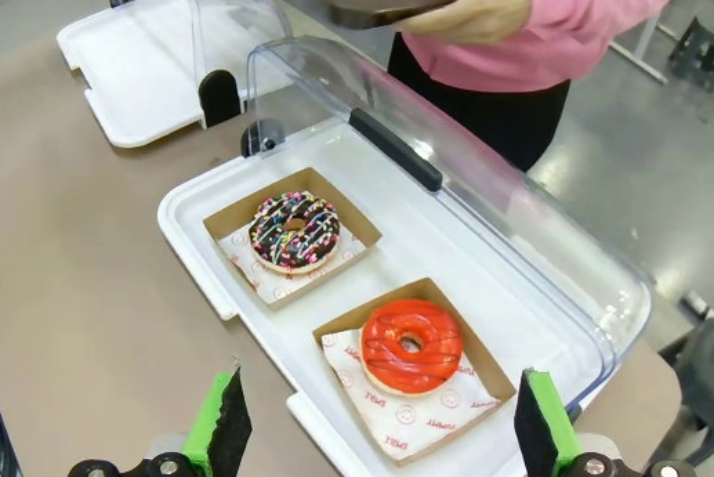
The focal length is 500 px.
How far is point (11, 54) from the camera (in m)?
0.765
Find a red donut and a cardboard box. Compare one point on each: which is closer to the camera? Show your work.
Red donut: at (412, 343), depth ~ 44.5 cm
Cardboard box: at (227, 220), depth ~ 51.9 cm
Compare the depths: 44.5 < 51.9
Closer to the camera: red donut
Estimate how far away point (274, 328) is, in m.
0.463
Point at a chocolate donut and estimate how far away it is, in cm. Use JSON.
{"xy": [294, 227], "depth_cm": 50.5}
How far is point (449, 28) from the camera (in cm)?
38.7
